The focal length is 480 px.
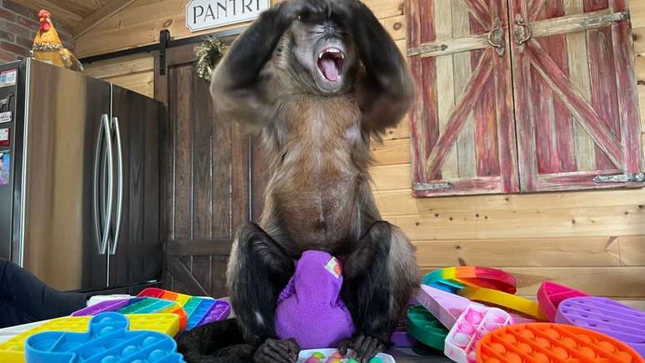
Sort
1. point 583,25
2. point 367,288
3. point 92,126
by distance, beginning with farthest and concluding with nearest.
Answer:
point 92,126 > point 583,25 > point 367,288

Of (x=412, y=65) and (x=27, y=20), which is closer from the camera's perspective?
(x=412, y=65)

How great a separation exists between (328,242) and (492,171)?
169 centimetres

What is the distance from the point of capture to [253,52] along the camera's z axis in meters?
1.31

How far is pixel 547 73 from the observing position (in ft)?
8.56

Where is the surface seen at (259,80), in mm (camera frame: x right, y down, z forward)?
(-182, -292, 1401)

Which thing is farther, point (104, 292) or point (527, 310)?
point (104, 292)

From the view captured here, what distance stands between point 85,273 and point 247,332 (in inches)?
85.5

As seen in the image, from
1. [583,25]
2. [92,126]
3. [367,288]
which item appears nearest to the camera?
[367,288]

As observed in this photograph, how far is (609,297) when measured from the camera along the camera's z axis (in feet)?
7.93

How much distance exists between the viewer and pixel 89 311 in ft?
3.91

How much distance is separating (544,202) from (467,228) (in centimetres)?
43

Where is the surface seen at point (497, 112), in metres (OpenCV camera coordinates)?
(0.98, -0.39, 2.70)

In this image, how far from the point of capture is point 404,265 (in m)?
1.20

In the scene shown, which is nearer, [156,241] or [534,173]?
[534,173]

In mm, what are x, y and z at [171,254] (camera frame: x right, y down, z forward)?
(-1110, 532, 3555)

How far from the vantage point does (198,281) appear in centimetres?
343

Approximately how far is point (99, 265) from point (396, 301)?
2.41 metres

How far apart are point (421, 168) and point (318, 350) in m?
1.99

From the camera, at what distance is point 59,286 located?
2732 millimetres

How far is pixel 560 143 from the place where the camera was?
2.57 metres

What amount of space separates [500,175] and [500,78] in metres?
0.54

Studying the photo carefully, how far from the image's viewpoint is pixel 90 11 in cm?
395
